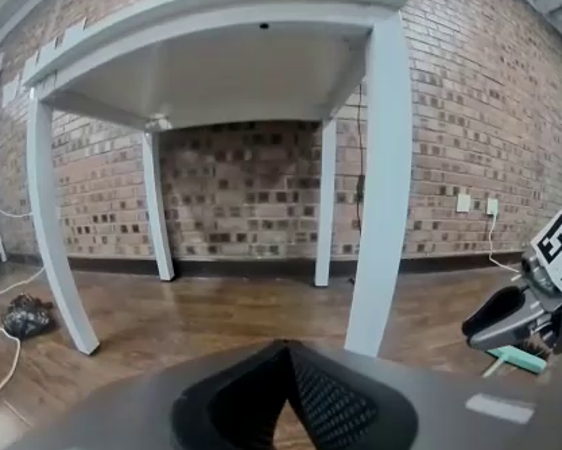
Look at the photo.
Distance between the point at x=152, y=186 and the point at x=124, y=150 please
Use inches.
Answer:
11.6 inches
I need the depth offset of the point at x=274, y=213 relative to the point at x=336, y=65, please. Use inches.
Answer:
18.7 inches
Along the viewing direction, how far away is the point at x=124, y=150, in inches?
Answer:
32.4 inches
Please estimate how far the point at x=336, y=65 lies from the point at x=427, y=181. Use inches.
Answer:
29.1 inches
